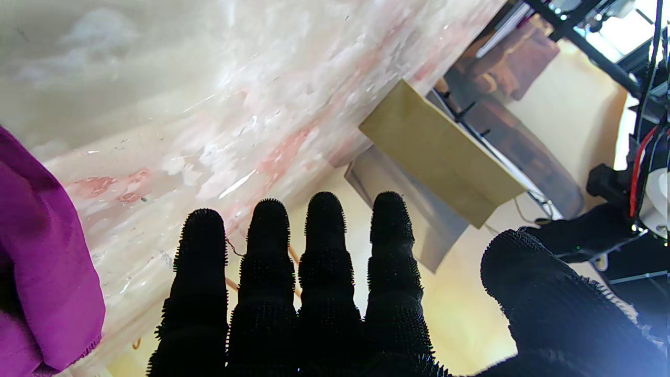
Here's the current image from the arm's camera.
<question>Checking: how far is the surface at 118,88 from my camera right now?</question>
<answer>The range from the camera to the surface at 118,88 is 109mm.</answer>
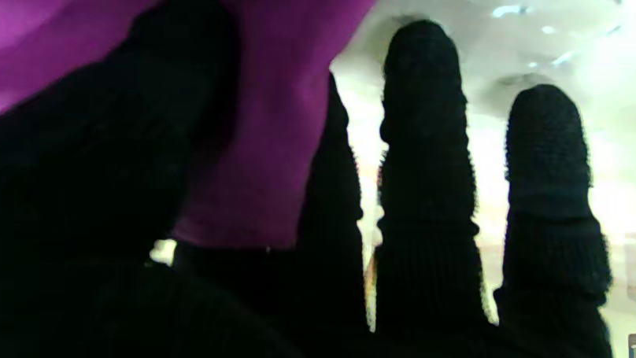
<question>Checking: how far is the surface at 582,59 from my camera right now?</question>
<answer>The range from the camera to the surface at 582,59 is 100mm.</answer>
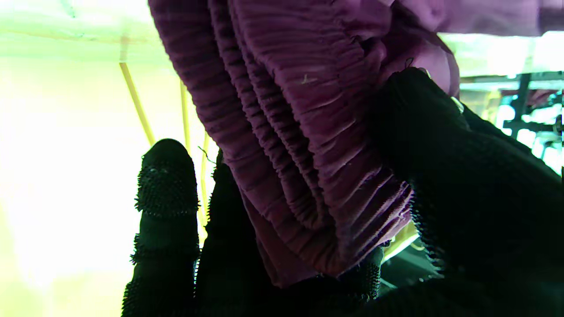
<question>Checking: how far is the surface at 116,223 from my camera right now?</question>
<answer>The range from the camera to the surface at 116,223 is 447mm.</answer>
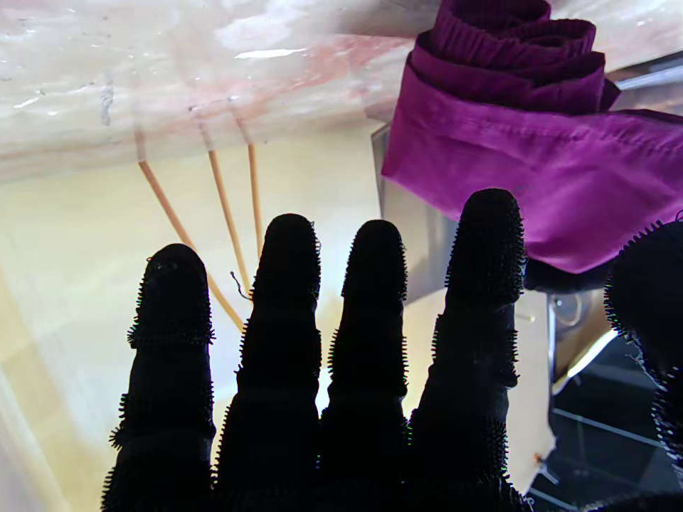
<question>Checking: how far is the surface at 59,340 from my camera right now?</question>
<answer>The range from the camera to the surface at 59,340 is 500mm.</answer>
